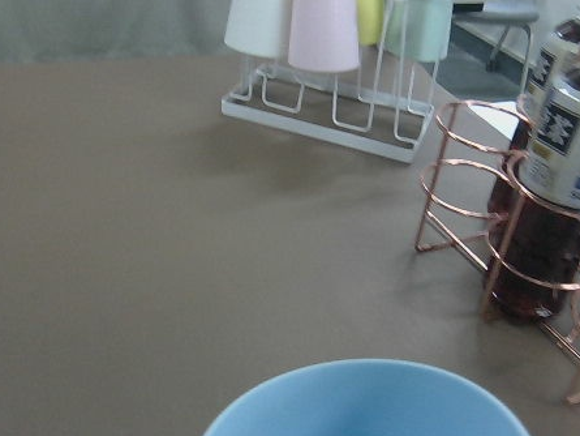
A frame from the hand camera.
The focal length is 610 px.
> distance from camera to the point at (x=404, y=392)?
~0.177 meters
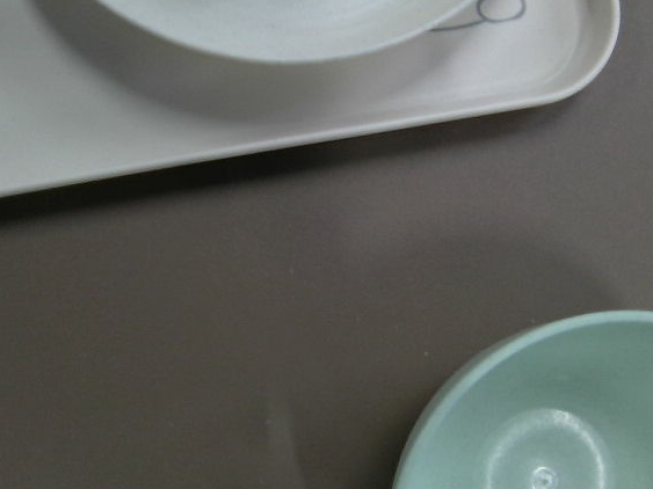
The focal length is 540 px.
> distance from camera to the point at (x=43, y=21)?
~0.193 meters
